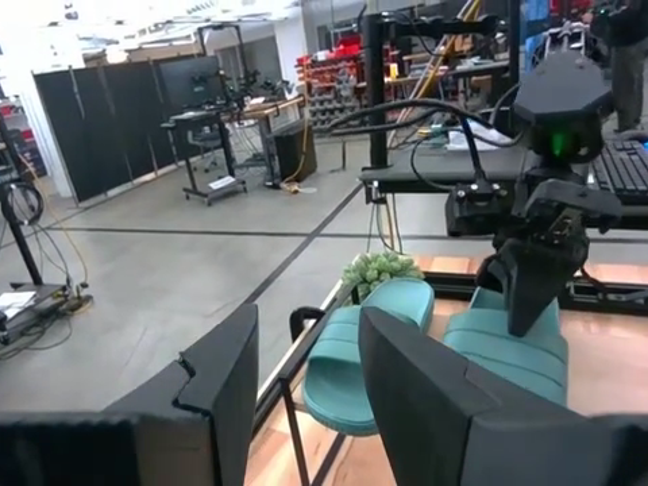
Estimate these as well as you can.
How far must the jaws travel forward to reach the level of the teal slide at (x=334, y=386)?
0.251 m
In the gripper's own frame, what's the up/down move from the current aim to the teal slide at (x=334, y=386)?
down 0.213 m
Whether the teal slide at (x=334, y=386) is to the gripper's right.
yes
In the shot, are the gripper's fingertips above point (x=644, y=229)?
no
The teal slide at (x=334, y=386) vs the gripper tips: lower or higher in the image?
lower
